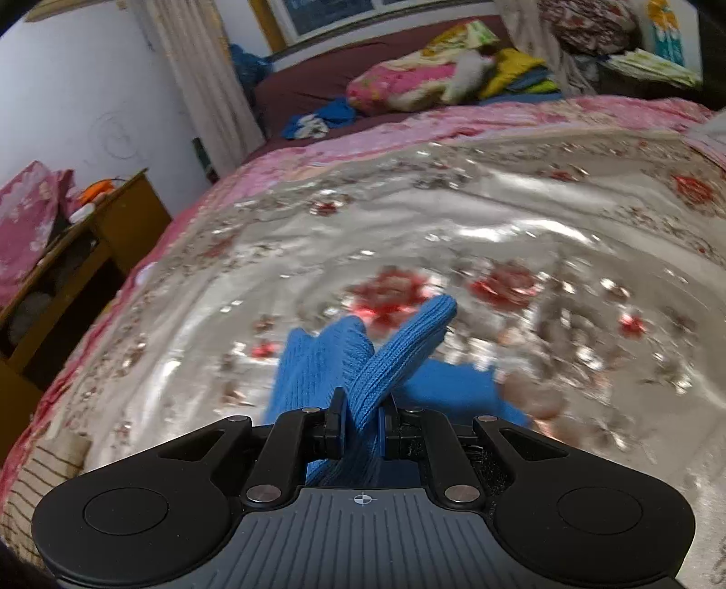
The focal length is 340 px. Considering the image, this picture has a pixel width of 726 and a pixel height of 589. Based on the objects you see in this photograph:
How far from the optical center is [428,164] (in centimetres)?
58.8

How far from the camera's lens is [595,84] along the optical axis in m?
1.070

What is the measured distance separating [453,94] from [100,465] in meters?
1.560

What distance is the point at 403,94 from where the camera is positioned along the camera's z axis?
1253 millimetres

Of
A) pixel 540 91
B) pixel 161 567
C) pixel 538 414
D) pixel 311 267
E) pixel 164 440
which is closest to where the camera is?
pixel 161 567

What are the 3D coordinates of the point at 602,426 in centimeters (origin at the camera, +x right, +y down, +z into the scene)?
(18.4, 8.8, 20.4)

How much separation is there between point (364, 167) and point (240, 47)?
1.925 metres

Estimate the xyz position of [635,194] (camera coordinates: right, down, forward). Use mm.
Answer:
(413, -181, 368)

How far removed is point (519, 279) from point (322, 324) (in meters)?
0.227

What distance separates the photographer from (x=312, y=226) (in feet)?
1.848

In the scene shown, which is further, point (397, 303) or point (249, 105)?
point (249, 105)

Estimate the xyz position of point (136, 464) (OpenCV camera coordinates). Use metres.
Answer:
(-0.049, 0.033, 0.055)

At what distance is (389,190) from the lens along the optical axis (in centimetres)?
56.9

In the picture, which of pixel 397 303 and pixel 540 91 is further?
pixel 540 91

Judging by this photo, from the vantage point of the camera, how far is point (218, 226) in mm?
782

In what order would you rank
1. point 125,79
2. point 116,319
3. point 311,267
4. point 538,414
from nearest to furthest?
point 538,414
point 311,267
point 116,319
point 125,79

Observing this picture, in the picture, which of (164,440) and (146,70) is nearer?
(164,440)

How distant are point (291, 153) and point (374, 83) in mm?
678

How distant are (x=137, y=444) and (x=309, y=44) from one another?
224.9 centimetres

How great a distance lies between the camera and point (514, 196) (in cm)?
43.8

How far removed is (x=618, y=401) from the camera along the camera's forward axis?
8.30 inches

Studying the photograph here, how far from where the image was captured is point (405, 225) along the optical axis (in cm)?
47.1

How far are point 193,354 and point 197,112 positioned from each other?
6.852 ft
